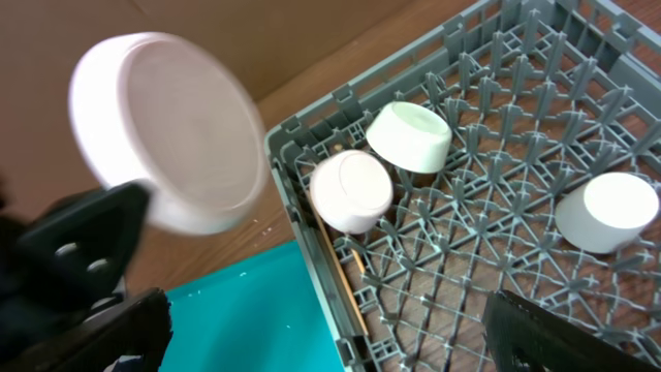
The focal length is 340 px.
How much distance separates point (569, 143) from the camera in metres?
0.44

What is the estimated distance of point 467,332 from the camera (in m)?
0.42

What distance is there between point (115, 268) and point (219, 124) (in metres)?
0.14

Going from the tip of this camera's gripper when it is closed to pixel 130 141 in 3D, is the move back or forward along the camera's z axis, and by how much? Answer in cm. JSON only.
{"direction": "forward", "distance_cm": 12.3}

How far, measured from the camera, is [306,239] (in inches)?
18.01

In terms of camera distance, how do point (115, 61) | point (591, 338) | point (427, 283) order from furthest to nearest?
1. point (427, 283)
2. point (115, 61)
3. point (591, 338)

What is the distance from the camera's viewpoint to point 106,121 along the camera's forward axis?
217mm

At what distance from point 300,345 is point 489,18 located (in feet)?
1.88

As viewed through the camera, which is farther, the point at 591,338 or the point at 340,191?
the point at 340,191

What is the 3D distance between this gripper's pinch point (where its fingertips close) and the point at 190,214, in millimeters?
178

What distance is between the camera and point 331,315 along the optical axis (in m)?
0.40

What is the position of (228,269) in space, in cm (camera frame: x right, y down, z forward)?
(-17.1, 14.7, 58.0)

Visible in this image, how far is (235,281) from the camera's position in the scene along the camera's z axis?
1.901 feet

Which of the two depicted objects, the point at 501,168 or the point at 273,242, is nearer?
the point at 501,168

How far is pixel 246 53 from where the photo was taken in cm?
62.3

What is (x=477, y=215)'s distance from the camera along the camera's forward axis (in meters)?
0.43

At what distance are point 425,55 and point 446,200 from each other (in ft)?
0.76

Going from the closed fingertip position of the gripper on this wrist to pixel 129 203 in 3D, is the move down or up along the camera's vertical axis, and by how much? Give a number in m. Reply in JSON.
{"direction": "up", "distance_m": 0.022}

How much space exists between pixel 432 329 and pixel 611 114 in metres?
0.36

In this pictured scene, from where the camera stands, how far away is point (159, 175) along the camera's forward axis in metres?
0.23

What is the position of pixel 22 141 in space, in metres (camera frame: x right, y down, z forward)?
(-0.549, -0.078, 0.596)

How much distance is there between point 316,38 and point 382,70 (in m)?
0.21

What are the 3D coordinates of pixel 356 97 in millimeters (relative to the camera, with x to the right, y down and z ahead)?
(47, -139, 539)

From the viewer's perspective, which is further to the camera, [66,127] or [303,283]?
[66,127]

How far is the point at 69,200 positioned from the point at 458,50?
54.3cm

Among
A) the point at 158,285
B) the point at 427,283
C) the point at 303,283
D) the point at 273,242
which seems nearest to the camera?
the point at 427,283

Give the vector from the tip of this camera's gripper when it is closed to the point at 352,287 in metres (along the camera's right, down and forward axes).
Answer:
(0.037, 0.117, 0.398)
